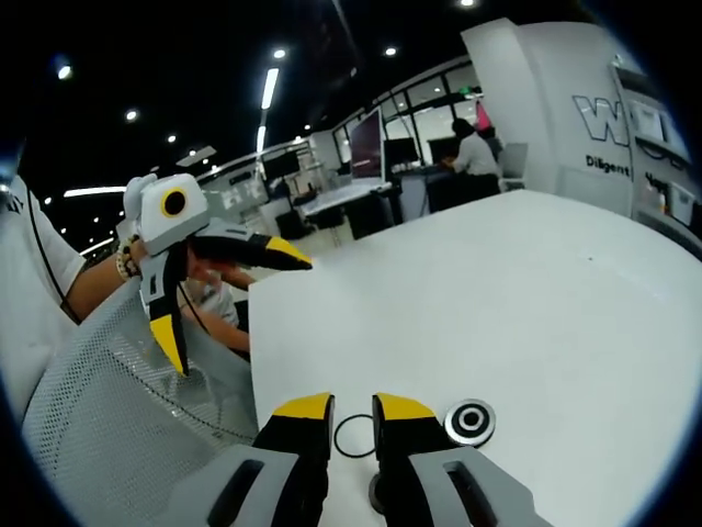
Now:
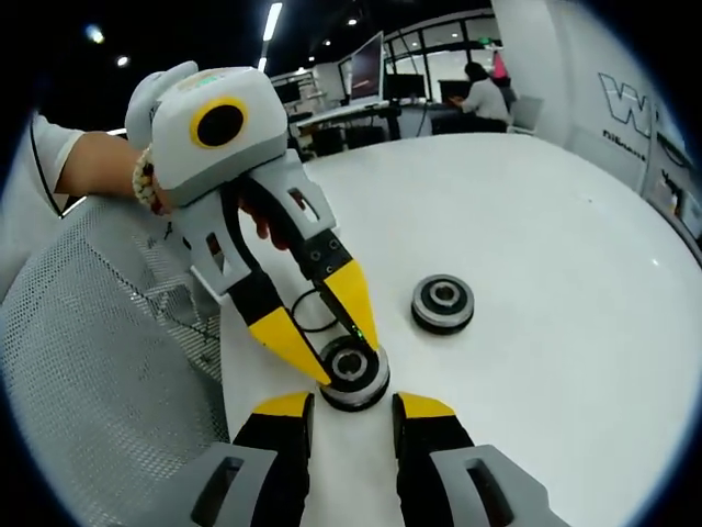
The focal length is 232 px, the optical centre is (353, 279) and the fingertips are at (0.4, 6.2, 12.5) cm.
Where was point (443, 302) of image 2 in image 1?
[471, 427]
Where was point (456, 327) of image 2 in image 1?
[482, 443]
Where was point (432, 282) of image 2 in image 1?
[460, 409]
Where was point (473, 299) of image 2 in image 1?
[494, 414]
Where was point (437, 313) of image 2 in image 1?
[466, 437]
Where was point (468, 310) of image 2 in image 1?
[491, 426]
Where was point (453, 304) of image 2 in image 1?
[478, 427]
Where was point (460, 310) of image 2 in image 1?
[484, 430]
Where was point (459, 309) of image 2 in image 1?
[483, 429]
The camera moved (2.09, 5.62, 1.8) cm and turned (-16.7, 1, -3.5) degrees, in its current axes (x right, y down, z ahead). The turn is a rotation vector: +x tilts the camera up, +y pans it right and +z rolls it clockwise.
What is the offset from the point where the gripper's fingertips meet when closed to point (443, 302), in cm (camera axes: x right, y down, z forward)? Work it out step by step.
Match in image 1: (471, 427)
Lens distortion: too large to triangulate
Depth ≈ 13.6 cm
Right of the camera ≈ 5.6 cm
Down from the camera ≈ 1.4 cm
Offset = (right, down, depth) − fingertips = (5.6, 1.4, 13.6) − (0.4, 6.2, 12.5) = (5.2, -4.8, 1.1) cm
Is that point where the fingertips would close? no
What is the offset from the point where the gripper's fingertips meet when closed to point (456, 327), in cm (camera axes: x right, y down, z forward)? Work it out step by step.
Match in image 1: (482, 443)
Lens distortion: too large to triangulate
Depth ≈ 13.4 cm
Right of the camera ≈ 6.5 cm
Down from the camera ≈ 3.1 cm
Offset = (right, down, depth) − fingertips = (6.5, 3.1, 13.4) − (0.4, 6.2, 12.5) = (6.1, -3.1, 0.9) cm
Is that point where the fingertips would close? no
